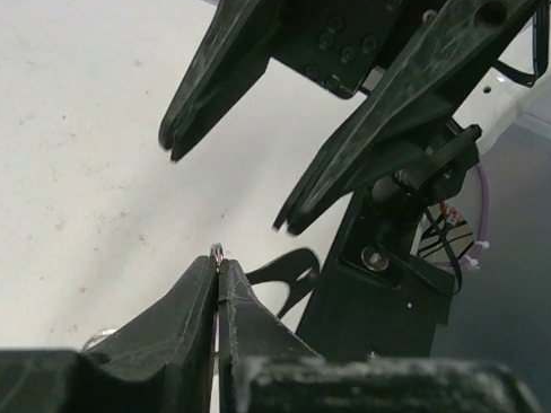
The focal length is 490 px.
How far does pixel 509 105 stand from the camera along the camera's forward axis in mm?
440

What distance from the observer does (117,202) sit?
0.50 metres

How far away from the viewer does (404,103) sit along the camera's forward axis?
0.465 feet

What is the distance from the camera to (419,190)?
0.48 metres

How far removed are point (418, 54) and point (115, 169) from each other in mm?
436

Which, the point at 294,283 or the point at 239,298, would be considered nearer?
the point at 239,298

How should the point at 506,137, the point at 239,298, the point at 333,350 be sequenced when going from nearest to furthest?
the point at 239,298, the point at 333,350, the point at 506,137

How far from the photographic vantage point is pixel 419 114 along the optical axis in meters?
0.15

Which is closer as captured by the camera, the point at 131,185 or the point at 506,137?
the point at 131,185

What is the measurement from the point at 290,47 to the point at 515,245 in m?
0.50

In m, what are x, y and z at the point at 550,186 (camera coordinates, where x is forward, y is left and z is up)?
(0.674, -0.362, 0.026)

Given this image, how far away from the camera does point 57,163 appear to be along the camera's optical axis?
50.8cm

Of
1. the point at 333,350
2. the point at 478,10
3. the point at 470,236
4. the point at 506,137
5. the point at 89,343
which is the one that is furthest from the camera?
the point at 506,137

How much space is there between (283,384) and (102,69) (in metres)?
0.64

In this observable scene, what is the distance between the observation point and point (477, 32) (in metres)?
0.14

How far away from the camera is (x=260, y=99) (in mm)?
635

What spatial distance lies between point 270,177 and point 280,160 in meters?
0.03

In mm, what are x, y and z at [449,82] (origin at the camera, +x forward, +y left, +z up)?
(153, -53, 38)

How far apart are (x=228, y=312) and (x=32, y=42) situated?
63.1cm

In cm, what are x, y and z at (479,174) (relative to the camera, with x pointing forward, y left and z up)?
(65.5, -26.2, 4.2)

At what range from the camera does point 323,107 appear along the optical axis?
25.81 inches

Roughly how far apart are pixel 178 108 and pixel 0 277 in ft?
1.21

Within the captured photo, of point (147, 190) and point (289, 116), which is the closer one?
point (147, 190)
